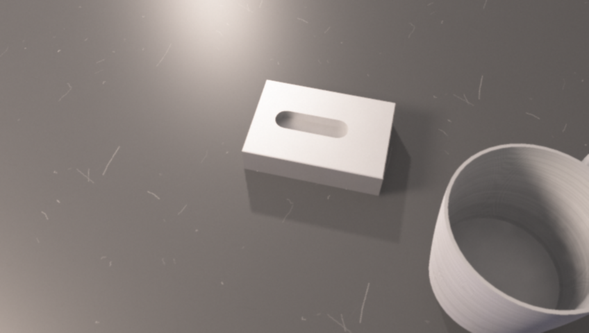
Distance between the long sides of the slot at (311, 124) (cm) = 1.3
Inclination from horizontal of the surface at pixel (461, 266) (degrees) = 88
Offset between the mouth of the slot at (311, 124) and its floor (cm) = 0.7
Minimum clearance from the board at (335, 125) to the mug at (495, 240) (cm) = 3.9
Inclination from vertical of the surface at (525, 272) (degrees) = 90
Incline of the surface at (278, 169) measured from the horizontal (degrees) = 90
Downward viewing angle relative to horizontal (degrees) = 57
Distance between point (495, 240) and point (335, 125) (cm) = 11.2
